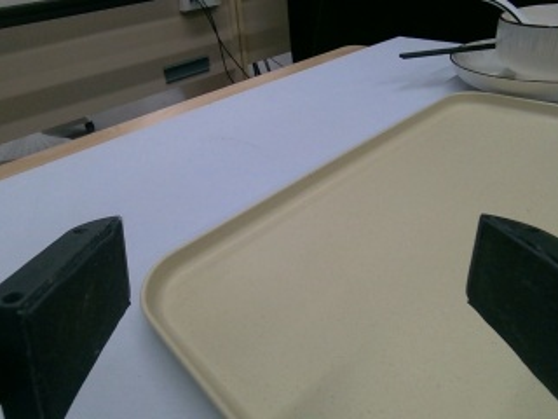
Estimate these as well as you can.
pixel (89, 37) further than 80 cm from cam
Yes.
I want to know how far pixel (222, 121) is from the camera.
41.1 cm.
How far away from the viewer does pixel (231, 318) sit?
19.3 cm.
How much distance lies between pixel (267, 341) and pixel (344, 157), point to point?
17.0 cm.
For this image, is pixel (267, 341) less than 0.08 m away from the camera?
No.
